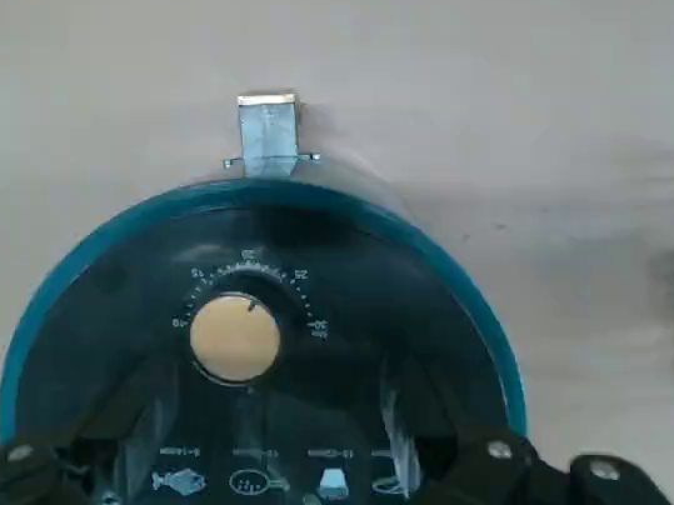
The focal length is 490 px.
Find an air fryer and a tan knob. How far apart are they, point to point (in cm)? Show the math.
Air fryer: pixel (435, 336), depth ≈ 18.0 cm
Tan knob: pixel (234, 339), depth ≈ 16.1 cm
Offset across the image ≈ 7.2 cm
Depth offset = 18.0 - 16.1 = 1.9 cm
Straight-line distance = sqrt(offset across the image^2 + depth offset^2) = sqrt(7.2^2 + 1.9^2) = 7.4 cm
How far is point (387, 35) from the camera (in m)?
0.418
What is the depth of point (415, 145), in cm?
42.8
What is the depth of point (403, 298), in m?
0.178
